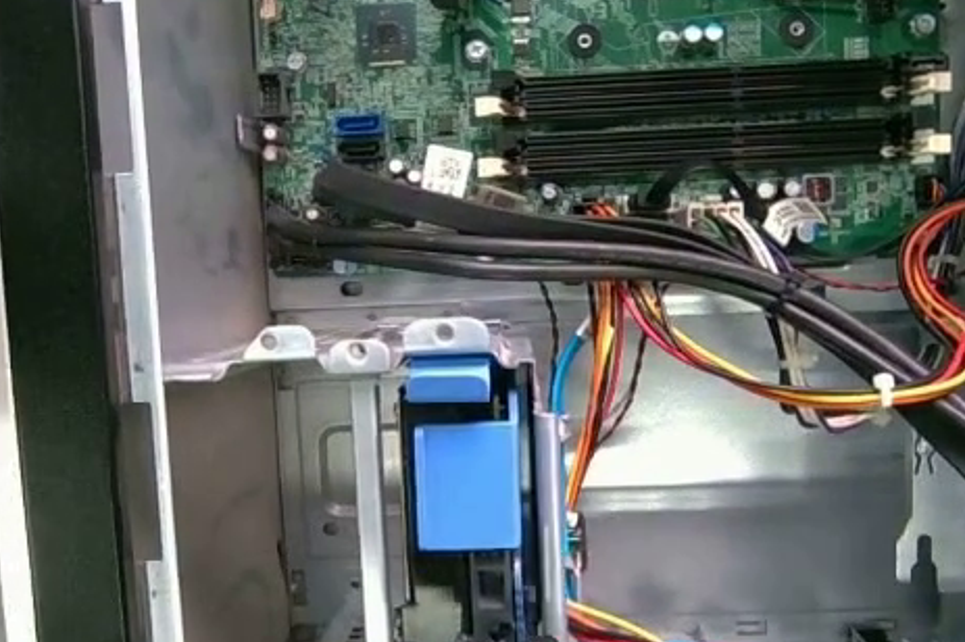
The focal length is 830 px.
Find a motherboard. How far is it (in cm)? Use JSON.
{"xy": [540, 23], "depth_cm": 29.5}
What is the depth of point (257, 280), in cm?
30.4
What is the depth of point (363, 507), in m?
0.17
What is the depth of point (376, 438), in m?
0.17
